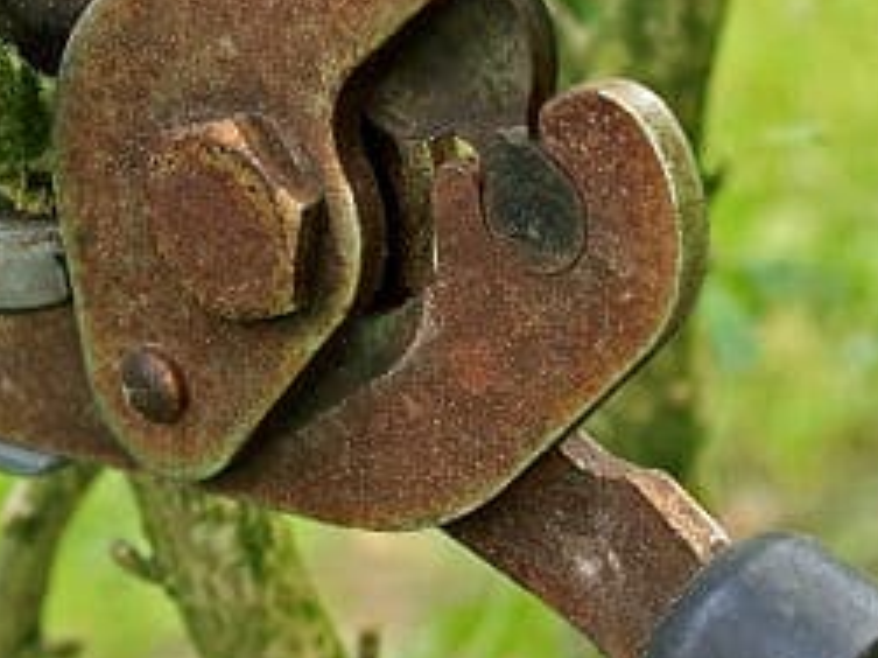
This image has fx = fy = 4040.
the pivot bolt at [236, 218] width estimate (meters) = 0.024
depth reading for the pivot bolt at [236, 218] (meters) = 0.556
